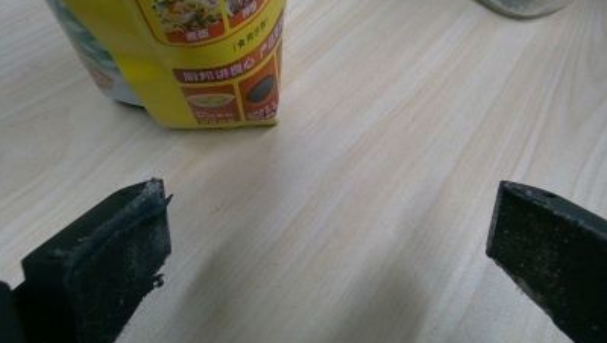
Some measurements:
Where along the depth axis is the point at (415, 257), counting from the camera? 0.121 metres
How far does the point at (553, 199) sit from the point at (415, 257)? 0.057 metres
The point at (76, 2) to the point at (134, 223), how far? 0.051 metres
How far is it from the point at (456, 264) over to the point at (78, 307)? 0.115 metres
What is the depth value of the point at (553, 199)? 0.072 metres
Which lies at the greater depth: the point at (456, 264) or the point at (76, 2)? the point at (456, 264)
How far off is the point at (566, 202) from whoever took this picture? 0.070 metres
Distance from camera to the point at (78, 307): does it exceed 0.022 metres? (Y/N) Y
